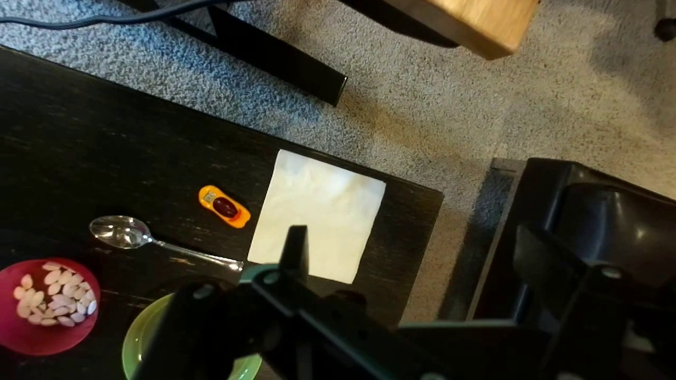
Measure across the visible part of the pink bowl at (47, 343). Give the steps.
Actual span ≈ 12.5 cm
Opposite edges: (50, 258), (50, 354)
Span in the image = 354 - 258 = 96 px
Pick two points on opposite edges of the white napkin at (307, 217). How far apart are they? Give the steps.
Actual span ≈ 16.4 cm
Opposite edges: (263, 204), (369, 236)
Span in the image = √((369 - 263)² + (236 - 204)²) = 111 px
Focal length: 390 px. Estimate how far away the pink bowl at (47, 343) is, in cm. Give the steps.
Depth = focal length · actual span / span in the image = 390 · 12.5 / 96 = 50.8 cm
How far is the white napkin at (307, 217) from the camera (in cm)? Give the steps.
Depth = focal length · actual span / span in the image = 390 · 16.4 / 111 = 57.6 cm
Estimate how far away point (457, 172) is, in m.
1.06
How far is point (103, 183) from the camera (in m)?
0.50
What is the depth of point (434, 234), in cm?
108.0
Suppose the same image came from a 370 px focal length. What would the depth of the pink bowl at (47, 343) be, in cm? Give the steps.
Depth = focal length · actual span / span in the image = 370 · 12.5 / 96 = 48.2 cm
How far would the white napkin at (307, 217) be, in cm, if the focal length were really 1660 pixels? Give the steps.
Depth = focal length · actual span / span in the image = 1660 · 16.4 / 111 = 245.3 cm
